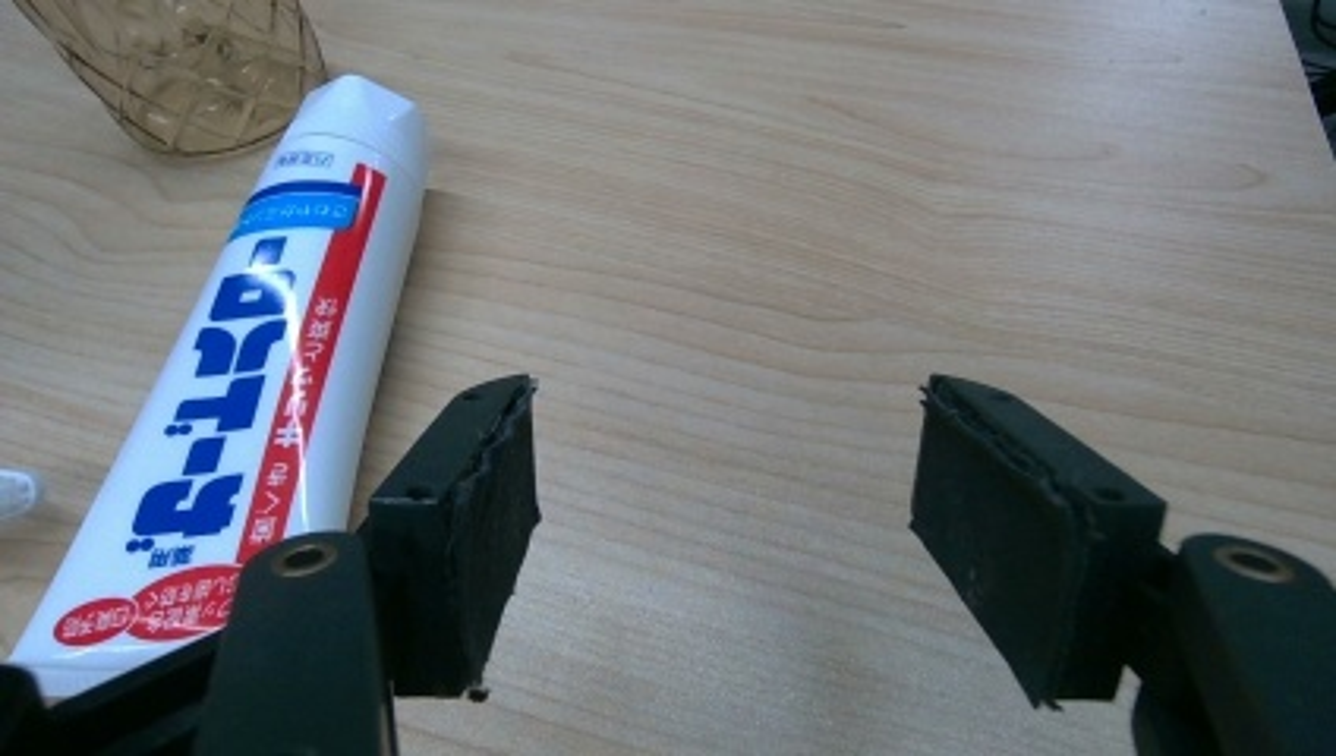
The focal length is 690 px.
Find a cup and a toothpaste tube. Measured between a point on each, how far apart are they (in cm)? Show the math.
Cup: pixel (203, 70), depth ≈ 21.4 cm
Toothpaste tube: pixel (234, 467), depth ≈ 13.8 cm
Offset across the image ≈ 13.0 cm
Depth offset = 21.4 − 13.8 = 7.6 cm
Distance = √(offset across the image² + depth offset²) = √(13.0² + 7.6²) = 15.1 cm
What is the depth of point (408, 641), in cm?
7.0
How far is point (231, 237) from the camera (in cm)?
16.3
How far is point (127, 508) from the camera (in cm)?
13.5
